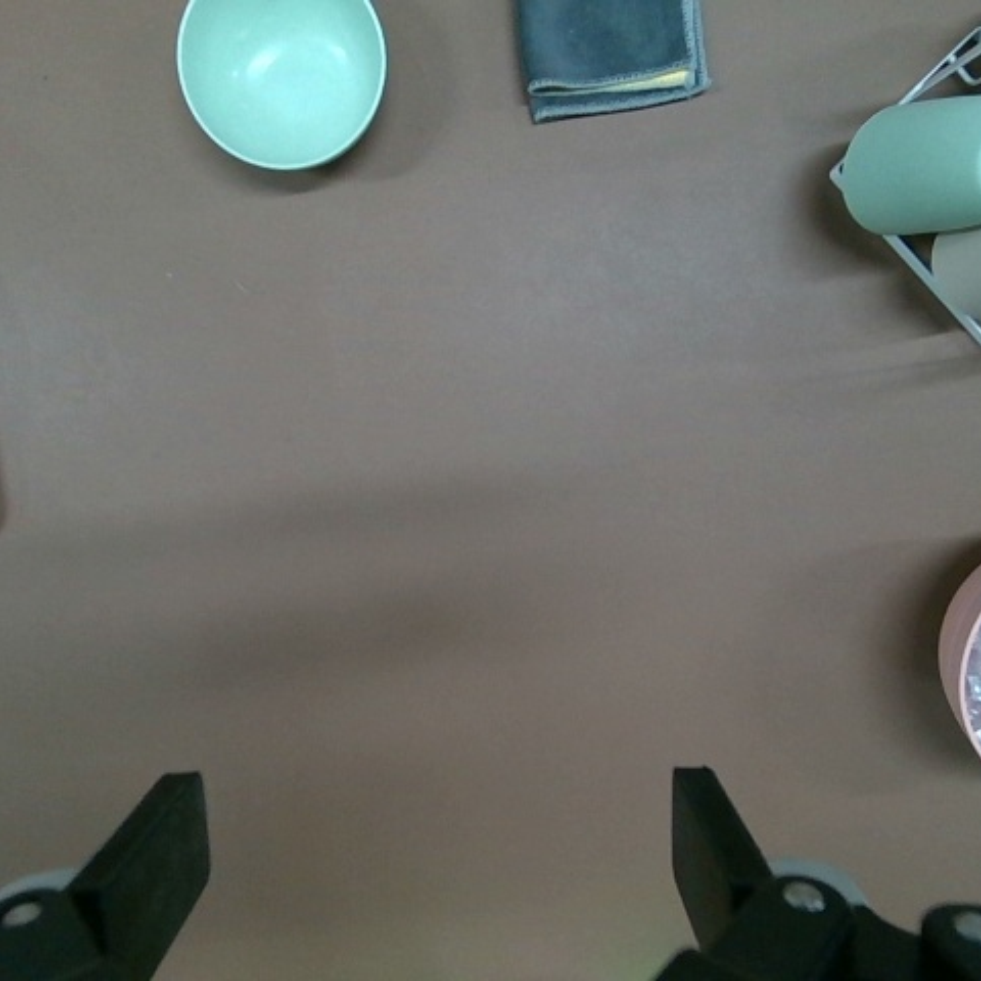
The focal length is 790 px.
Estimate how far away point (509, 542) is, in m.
0.60
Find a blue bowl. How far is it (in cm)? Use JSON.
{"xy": [281, 76], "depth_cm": 55.1}
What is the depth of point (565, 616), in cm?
60.7
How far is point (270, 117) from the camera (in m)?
0.55
